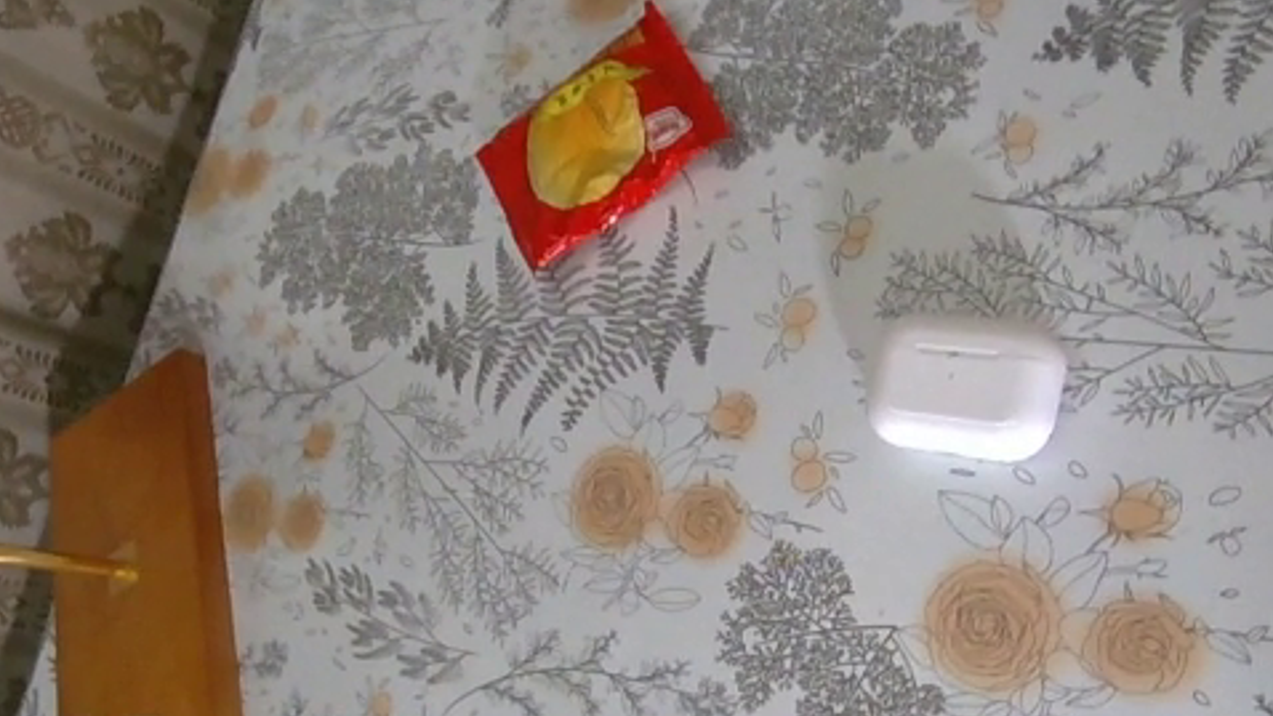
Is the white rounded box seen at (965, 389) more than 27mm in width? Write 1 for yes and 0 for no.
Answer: 1
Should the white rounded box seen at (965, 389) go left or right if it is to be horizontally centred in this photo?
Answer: left
